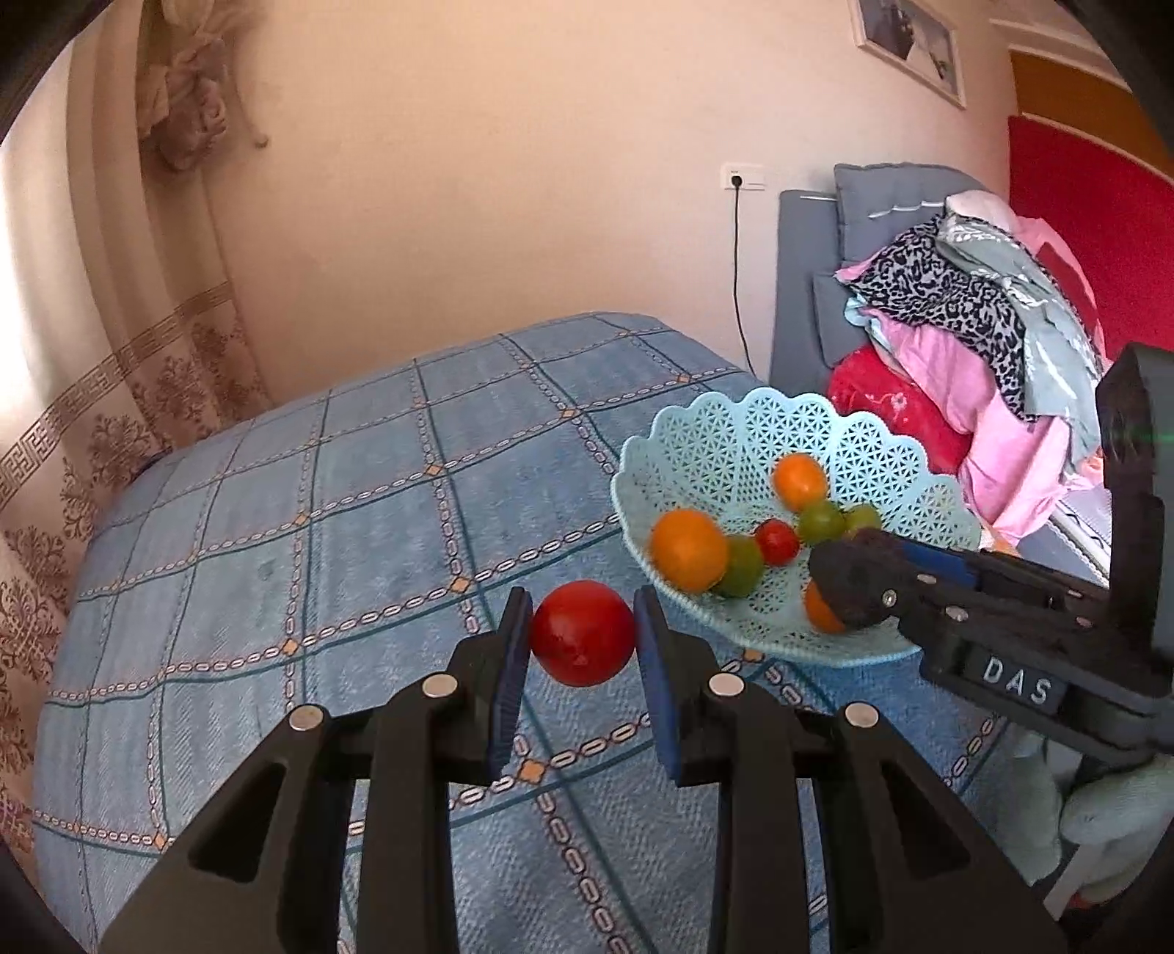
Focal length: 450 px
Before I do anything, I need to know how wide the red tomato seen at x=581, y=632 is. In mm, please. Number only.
28
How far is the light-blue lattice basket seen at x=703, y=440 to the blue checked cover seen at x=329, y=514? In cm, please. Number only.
29.8
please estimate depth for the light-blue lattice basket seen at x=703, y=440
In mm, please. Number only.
299
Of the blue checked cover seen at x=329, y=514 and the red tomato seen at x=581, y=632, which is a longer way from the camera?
blue checked cover
